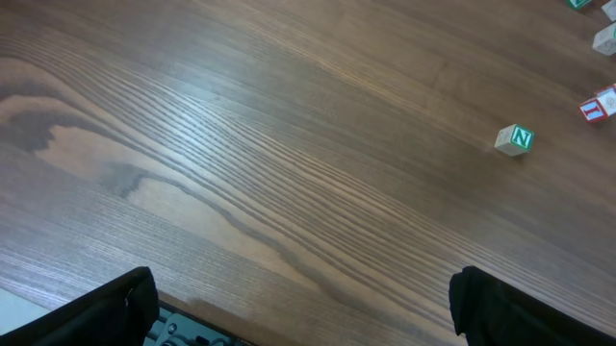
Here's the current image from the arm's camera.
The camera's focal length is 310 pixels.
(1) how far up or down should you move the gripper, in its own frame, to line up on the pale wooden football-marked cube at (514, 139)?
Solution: 68 mm down
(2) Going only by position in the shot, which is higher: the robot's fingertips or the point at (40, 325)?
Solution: The robot's fingertips
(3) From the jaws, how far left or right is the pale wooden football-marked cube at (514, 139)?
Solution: 271 mm right
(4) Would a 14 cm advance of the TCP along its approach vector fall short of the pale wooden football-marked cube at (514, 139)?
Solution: Yes
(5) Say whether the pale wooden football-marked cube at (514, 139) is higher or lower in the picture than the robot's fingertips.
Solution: Higher
